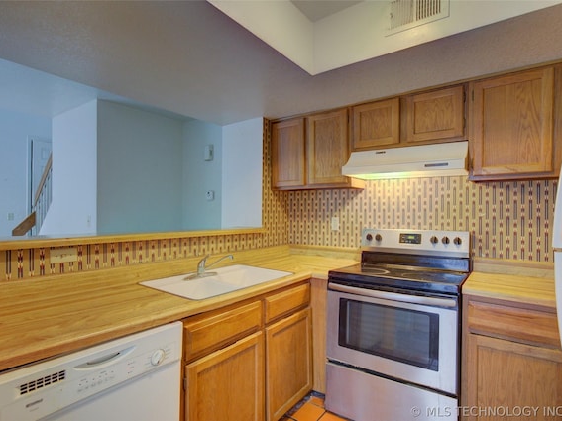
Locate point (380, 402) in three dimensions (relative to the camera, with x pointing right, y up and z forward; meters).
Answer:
(0.55, -1.07, 1.69)

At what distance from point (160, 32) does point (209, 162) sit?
8.18ft

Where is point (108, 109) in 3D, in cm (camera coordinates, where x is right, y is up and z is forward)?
(-185, 108, 330)

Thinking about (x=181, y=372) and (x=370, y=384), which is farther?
(x=370, y=384)

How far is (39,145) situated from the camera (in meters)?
4.70

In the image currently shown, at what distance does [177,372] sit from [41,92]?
3161 millimetres

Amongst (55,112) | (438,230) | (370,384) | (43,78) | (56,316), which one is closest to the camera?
(56,316)

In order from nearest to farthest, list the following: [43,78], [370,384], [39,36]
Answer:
[39,36]
[370,384]
[43,78]

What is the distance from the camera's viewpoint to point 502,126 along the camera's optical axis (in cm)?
170

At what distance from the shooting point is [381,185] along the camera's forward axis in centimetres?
234

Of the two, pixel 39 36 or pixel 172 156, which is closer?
pixel 39 36

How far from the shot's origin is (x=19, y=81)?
2730 mm

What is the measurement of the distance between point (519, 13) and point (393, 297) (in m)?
1.37

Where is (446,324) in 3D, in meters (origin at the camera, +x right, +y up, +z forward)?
(0.83, -0.57, 1.52)

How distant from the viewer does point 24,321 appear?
1.04m

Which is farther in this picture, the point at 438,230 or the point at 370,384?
the point at 438,230

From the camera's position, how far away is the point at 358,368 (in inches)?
70.3

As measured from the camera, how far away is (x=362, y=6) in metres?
1.57

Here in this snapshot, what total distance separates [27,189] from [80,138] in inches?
81.2

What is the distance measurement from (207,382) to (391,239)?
151cm

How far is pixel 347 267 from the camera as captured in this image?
2.07 metres

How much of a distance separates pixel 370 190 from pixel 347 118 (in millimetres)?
584

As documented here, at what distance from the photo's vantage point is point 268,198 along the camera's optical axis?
2638 millimetres
